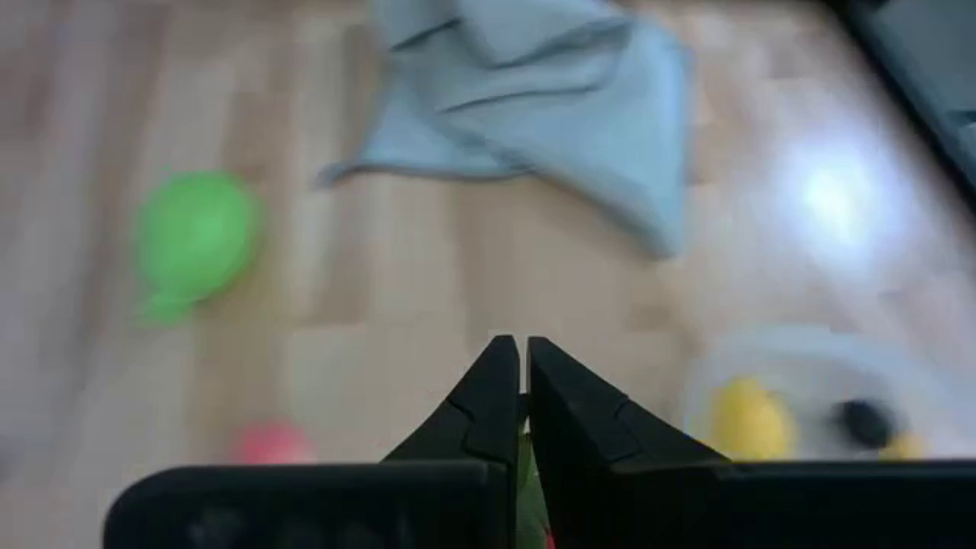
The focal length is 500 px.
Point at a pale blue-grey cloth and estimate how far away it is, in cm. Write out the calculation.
Location: (537, 84)
Edges: (389, 75), (687, 140)
Size in the image = √((687 - 389)² + (140 - 75)²) = 305 px
Physical size ≈ 20.2 cm
Depth = focal length · physical size / size in the image = 500 · 20.2 / 305 = 33.1 cm
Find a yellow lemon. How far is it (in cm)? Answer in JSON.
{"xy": [754, 429], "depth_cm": 20.6}
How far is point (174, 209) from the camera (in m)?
0.23
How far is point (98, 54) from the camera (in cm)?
31.8
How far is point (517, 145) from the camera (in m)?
0.30
